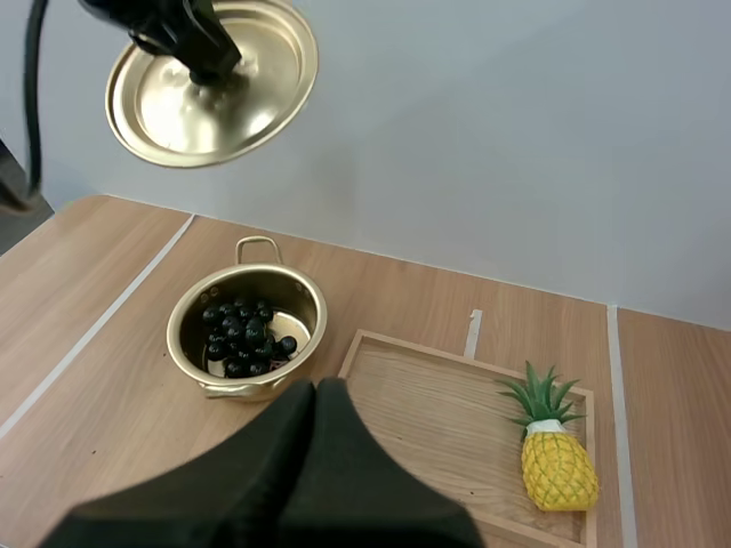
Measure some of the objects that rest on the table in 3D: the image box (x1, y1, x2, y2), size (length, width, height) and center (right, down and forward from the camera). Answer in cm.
1. gold metal pot: [167, 236, 327, 401], [16.6, 15.9, 7.9], [-12.0, 7.1, 48.4] cm

